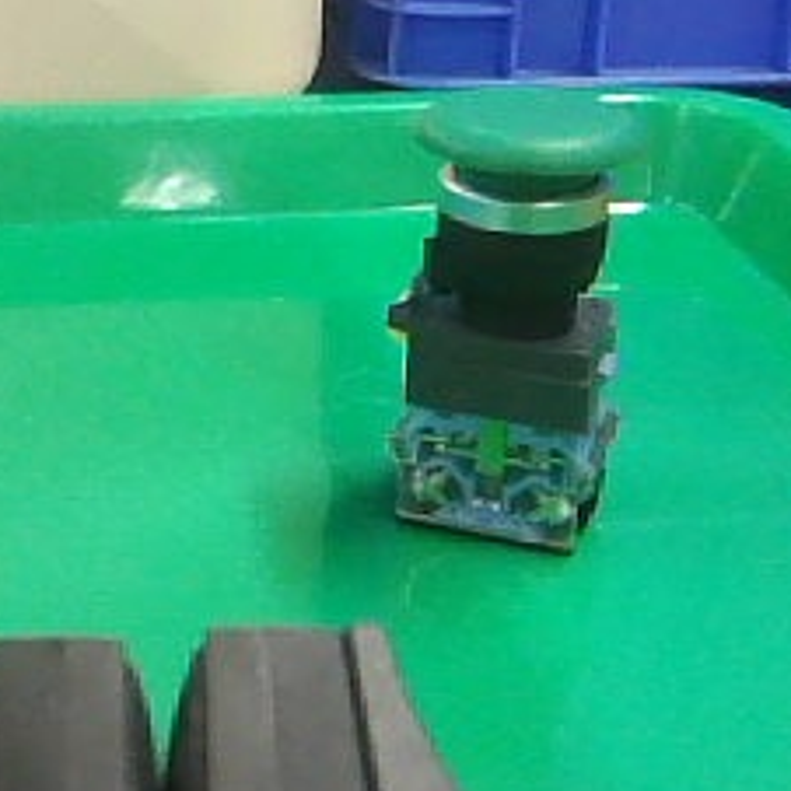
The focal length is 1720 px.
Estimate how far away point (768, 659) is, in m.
0.274
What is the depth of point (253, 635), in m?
0.108
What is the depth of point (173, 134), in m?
0.464
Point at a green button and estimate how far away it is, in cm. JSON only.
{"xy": [516, 127], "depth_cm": 27.8}
